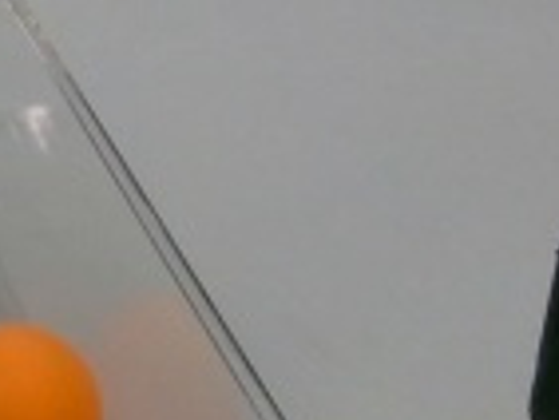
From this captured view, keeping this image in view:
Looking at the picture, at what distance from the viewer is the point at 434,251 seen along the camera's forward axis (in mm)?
312

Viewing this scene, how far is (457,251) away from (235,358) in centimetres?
17.9

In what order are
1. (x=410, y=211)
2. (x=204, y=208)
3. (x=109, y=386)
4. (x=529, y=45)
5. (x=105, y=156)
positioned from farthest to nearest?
1. (x=529, y=45)
2. (x=410, y=211)
3. (x=204, y=208)
4. (x=109, y=386)
5. (x=105, y=156)

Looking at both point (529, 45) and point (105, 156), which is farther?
point (529, 45)

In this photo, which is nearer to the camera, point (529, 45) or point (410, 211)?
point (410, 211)

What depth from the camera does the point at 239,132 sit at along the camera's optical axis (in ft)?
1.05

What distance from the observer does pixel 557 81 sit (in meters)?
0.42

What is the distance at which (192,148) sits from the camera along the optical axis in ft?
1.00

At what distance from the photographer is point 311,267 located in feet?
0.94

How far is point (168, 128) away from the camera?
308 mm

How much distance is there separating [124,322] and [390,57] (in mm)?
238

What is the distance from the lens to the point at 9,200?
0.846ft

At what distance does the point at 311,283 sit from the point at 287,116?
0.08 metres

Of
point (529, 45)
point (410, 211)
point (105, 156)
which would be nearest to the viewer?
point (105, 156)

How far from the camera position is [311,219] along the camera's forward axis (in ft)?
0.99

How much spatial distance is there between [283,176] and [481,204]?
2.99 inches

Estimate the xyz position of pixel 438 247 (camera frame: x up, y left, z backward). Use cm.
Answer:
(-1.3, -5.1, -31.5)

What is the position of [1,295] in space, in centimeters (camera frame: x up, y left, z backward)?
(-2.4, 7.8, -23.3)

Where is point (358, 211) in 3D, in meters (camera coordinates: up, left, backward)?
(-0.001, -0.025, -0.314)

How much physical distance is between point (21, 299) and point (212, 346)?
4.04 inches

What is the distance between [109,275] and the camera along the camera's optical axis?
0.604 feet

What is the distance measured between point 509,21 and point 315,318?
23.5cm

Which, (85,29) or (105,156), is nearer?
(105,156)
